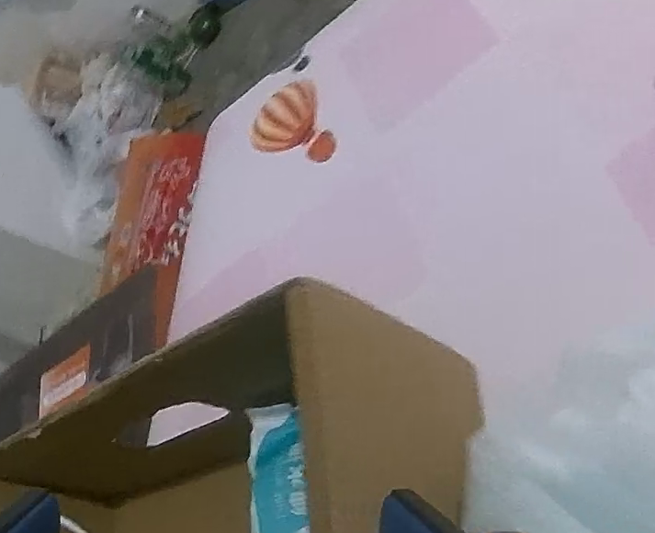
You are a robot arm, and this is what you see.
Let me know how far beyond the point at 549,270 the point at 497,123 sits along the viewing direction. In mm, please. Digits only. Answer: 40
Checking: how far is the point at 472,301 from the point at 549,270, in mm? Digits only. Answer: 34
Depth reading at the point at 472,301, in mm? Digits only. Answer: 267
